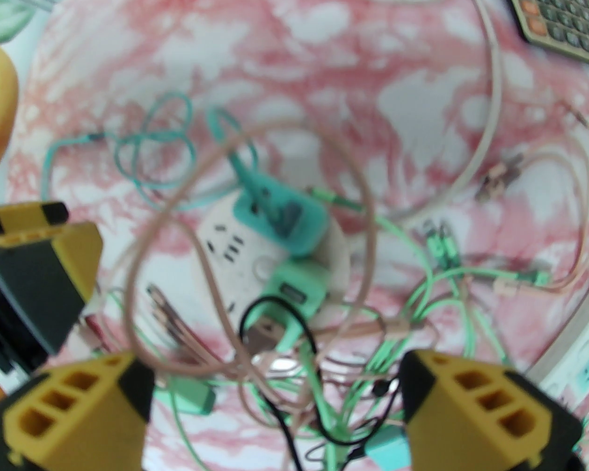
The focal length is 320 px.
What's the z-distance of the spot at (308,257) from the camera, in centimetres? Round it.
17 cm
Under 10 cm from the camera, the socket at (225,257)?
No
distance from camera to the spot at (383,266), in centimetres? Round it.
20 cm
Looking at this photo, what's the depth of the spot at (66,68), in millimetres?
276 mm
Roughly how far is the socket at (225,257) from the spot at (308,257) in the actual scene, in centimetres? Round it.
5 cm
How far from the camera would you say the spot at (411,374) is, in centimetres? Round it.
9 cm
